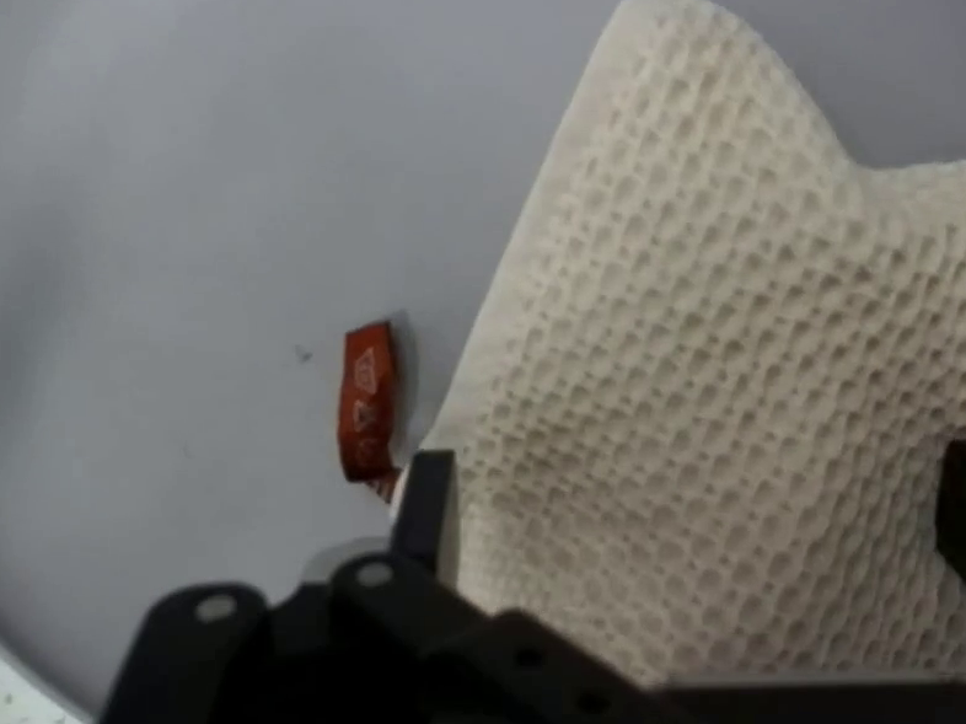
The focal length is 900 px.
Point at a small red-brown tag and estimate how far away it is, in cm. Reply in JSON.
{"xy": [366, 409], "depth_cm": 18.4}
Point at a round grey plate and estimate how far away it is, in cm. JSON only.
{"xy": [164, 157], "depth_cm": 17.1}
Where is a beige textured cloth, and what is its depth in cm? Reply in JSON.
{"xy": [776, 311], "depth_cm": 14.3}
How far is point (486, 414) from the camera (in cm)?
16.0
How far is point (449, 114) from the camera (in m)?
0.170
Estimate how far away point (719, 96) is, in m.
0.142
